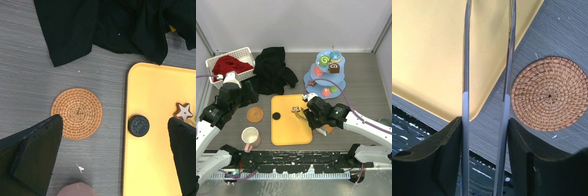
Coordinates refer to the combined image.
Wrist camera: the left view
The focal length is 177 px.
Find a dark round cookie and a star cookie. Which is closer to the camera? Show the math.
Dark round cookie: pixel (139, 125), depth: about 36.4 cm
Star cookie: pixel (183, 111), depth: about 40.2 cm
Compare the depths: 36.4 < 40.2
Answer: dark round cookie
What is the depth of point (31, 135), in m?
0.097
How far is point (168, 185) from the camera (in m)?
0.391
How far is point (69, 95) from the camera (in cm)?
33.2
